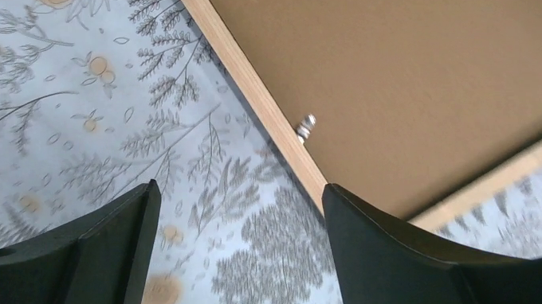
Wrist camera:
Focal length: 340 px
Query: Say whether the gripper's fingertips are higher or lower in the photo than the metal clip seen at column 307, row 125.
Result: lower
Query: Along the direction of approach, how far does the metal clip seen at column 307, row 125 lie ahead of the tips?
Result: 81 millimetres
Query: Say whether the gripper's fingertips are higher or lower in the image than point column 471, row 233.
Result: higher
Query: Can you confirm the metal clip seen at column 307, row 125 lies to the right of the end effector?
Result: yes
